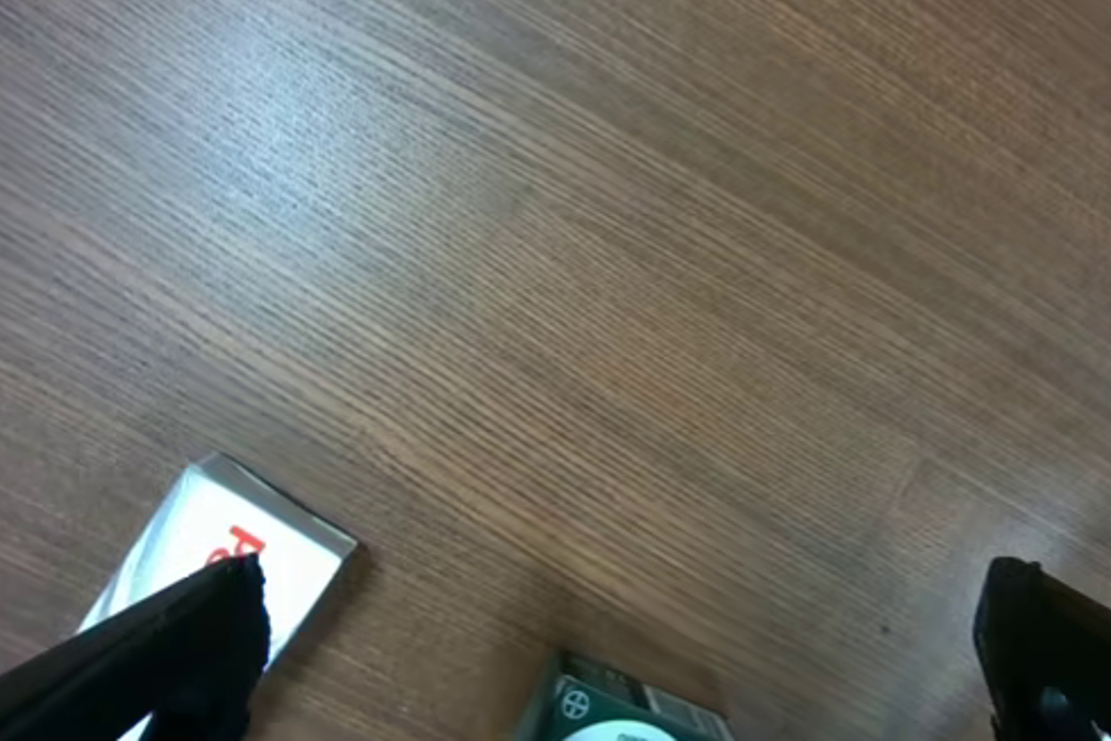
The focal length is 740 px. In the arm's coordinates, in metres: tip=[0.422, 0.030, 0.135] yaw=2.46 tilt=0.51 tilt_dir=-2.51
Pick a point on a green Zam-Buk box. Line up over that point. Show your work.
Green Zam-Buk box: pixel (591, 705)
Going straight down, the gripper lands at: (558, 454)
Gap right in the picture ≈ 0.010 m
Gap up in the picture ≈ -0.069 m
Picture right, in the arm's axes = (cos(yaw), sin(yaw)) = (cos(2.46), sin(2.46)) = (-0.777, 0.630)
Picture up, in the arm's axes = (-sin(yaw), cos(yaw)) = (-0.630, -0.777)
Move = gap right × picture right + gap up × picture up = 0.010 × (-0.777, 0.630) + (-0.069) × (-0.630, -0.777) = (0.036, 0.060) m
Target = tip + move = (0.422, 0.030) + (0.036, 0.060) = (0.458, 0.090) m
Length of the move = √(0.036² + 0.060²) = 0.070 m
Lined up before the move (within 0.02 m)? 0.070 ≥ 0.02, so no
